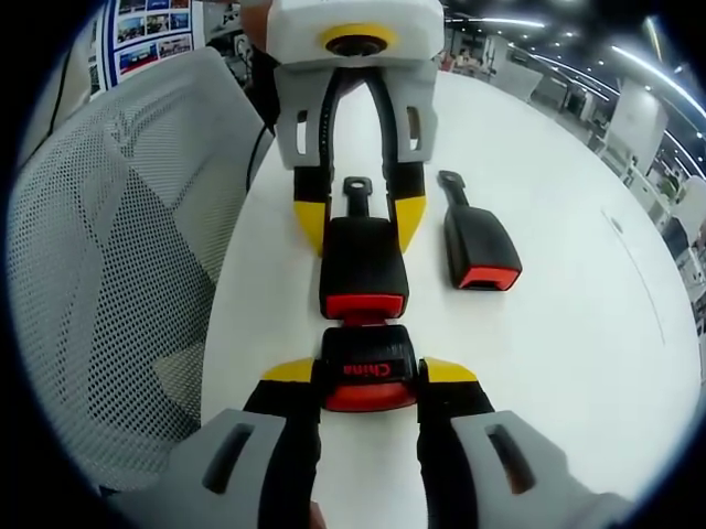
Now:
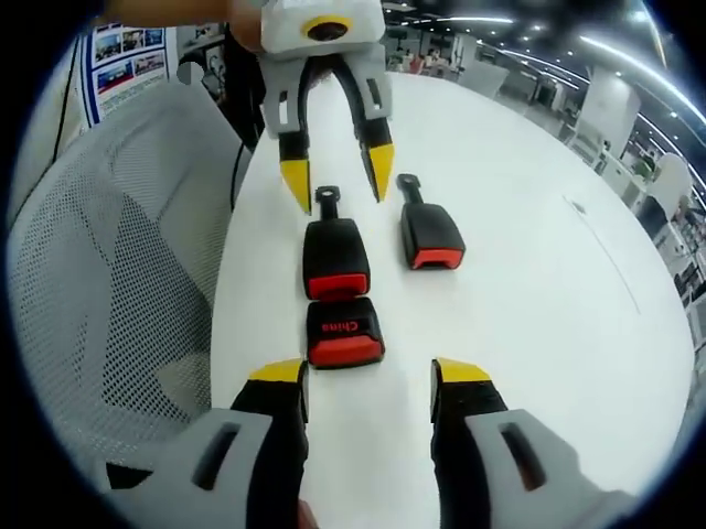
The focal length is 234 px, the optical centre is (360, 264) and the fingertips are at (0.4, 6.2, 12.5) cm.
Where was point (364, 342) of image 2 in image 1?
[397, 389]
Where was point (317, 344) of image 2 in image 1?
[333, 388]
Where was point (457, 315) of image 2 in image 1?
[504, 348]
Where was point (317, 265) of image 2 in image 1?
[337, 278]
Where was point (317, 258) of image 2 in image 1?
[338, 270]
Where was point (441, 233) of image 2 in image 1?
[495, 247]
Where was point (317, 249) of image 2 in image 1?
[338, 258]
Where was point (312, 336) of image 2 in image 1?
[331, 376]
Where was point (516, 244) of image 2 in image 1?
[563, 263]
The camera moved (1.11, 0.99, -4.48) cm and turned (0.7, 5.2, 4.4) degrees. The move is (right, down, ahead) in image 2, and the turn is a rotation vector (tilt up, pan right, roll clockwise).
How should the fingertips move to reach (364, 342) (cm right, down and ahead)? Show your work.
In image 1: (397, 389)
Lens distortion: too large to triangulate
Depth by eye ≈ 15.3 cm
Right of the camera ≈ 0.3 cm
Down from the camera ≈ 5.3 cm
From the fingertips = (right, down, depth) − fingertips = (0.3, 5.3, 15.3) − (0.4, 6.2, 12.5) = (-0.1, -0.9, 2.8) cm
Would closing now pinch that exact spot? no
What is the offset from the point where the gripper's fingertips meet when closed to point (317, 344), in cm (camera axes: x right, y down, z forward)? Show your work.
In image 1: (333, 388)
Lens distortion: too large to triangulate
Depth by eye ≈ 14.9 cm
Right of the camera ≈ -2.9 cm
Down from the camera ≈ 5.4 cm
From the fingertips = (right, down, depth) − fingertips = (-2.9, 5.4, 14.9) − (0.4, 6.2, 12.5) = (-3.3, -0.8, 2.4) cm
Would closing now pinch that exact spot? no
